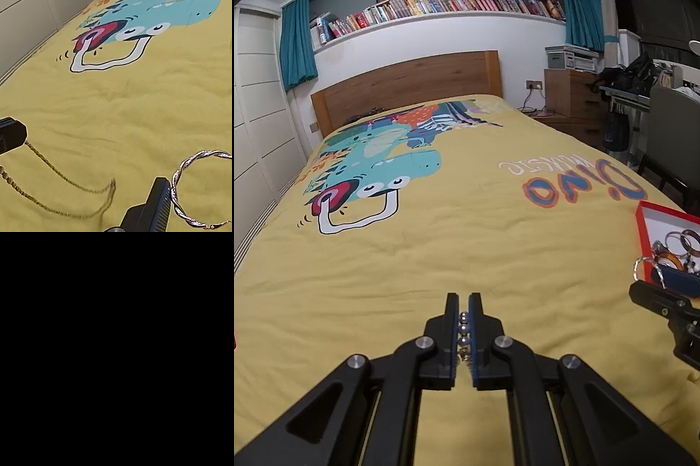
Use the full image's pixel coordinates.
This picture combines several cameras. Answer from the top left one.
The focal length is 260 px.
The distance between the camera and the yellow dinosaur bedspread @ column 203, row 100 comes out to 35 centimetres.
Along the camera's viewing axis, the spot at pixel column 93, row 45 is 73 centimetres out.
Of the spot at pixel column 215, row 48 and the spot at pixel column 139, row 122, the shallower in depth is the spot at pixel column 139, row 122.
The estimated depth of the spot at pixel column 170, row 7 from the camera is 76 centimetres.
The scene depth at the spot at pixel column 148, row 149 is 34 centimetres.
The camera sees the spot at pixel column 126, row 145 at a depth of 36 centimetres.
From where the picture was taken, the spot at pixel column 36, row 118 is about 55 centimetres away.
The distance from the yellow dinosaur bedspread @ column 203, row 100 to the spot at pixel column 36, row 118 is 36 centimetres.
